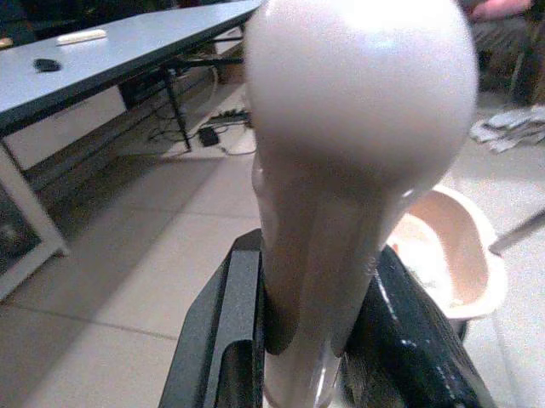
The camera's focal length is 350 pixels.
viewer distance to the spot at column 430, row 276 - 0.561 m
depth to the spot at column 362, row 291 - 0.061 m
lens-to-spot at column 511, row 366 distance - 0.745 m
distance from camera to the spot at column 102, row 322 - 0.961 m
